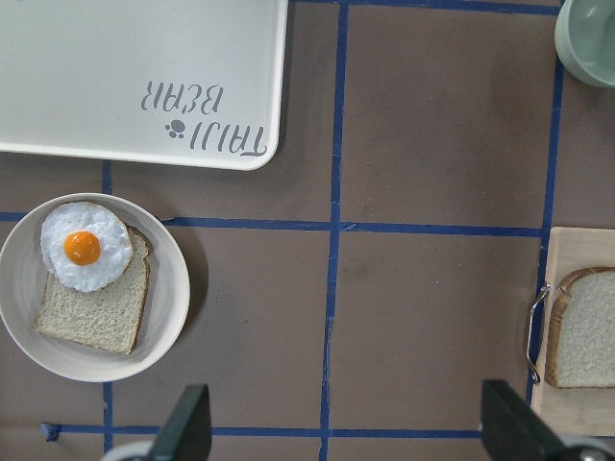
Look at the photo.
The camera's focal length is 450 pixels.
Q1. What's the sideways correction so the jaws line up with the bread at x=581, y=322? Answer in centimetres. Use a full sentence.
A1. Measured left/right from the fingertips, the bread at x=581, y=322 sits 28.2 centimetres right.

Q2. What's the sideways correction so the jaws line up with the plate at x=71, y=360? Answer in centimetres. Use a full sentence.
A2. Measured left/right from the fingertips, the plate at x=71, y=360 sits 26.5 centimetres left.

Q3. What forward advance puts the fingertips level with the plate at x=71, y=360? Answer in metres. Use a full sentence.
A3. The forward distance from the fingertips along the approach axis to the plate at x=71, y=360 is 0.301 metres.

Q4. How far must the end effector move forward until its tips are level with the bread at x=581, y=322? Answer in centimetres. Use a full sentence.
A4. To be level with the bread at x=581, y=322, the gripper must still advance 31.7 centimetres.

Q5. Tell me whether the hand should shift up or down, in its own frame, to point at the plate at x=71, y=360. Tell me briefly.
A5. Go down.

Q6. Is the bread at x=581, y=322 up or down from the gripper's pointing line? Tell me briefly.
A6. It's down.

